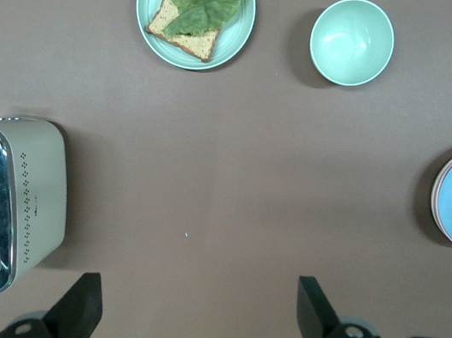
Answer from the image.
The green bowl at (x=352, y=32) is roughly 13.4 cm across.
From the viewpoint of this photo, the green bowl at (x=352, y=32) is 56.0 cm away.
